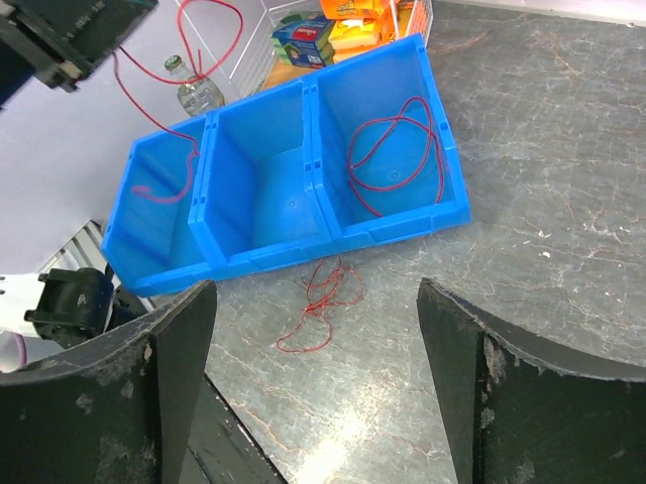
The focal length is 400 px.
Q1. Is the point at x=468, y=451 further back in the scene than the point at x=19, y=165?
A1. No

Q2. Of the point at x=460, y=116 and the point at x=312, y=438, which has the smaller depth?
A2. point at x=312, y=438

Q3. How far away does the point at x=171, y=71 sit from the point where this was shot in inches? Digits only.
A3. 23.1

Q4. Estimate the true distance between the point at x=156, y=240 and the point at x=171, y=71. Use inches. Digits only.
A4. 10.1

Q5. From the camera, how far is the point at x=365, y=126 in inches? Digits only.
A5. 23.1

Q6. Tell me the distance from the viewpoint to the point at x=156, y=240. Use inches. Digits only.
A6. 23.4

